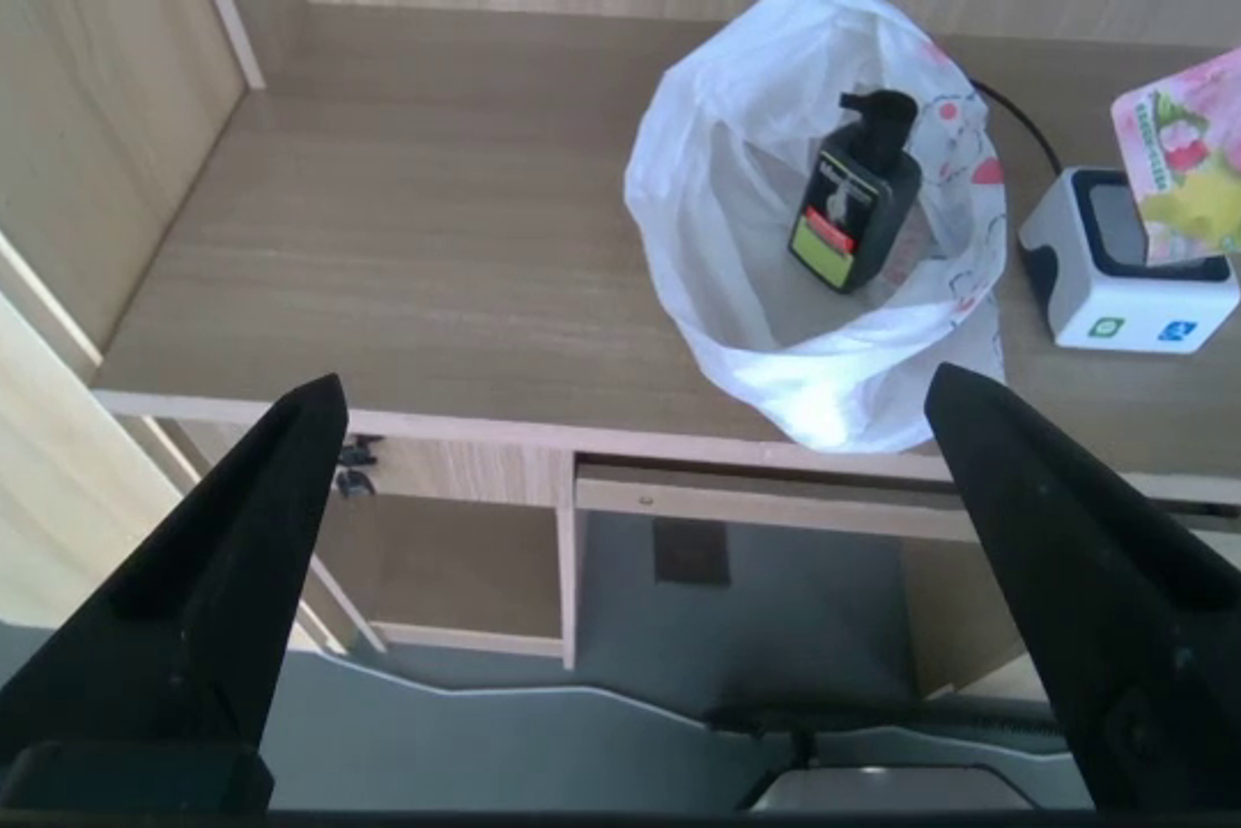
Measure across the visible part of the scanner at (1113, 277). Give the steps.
Real span ≈ 12.8 cm
Opposite edges: (1035, 212), (1197, 348)
Span in pixels = √((1197 − 1035)² + (348 − 212)²) = 212 px
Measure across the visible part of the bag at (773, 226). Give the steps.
Real span ≈ 21.4 cm
Opposite edges: (637, 226), (1007, 226)
Span in pixels = 1007 − 637 = 370 px
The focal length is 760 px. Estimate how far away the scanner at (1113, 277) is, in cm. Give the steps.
Depth = focal length × real span / span in pixels = 760 × 12.8 / 212 = 45.9 cm
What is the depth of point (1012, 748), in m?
1.01
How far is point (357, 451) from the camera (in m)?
0.49
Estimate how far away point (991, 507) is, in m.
0.11
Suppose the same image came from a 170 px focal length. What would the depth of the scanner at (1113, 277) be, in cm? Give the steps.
Depth = focal length × real span / span in pixels = 170 × 12.8 / 212 = 10.3 cm
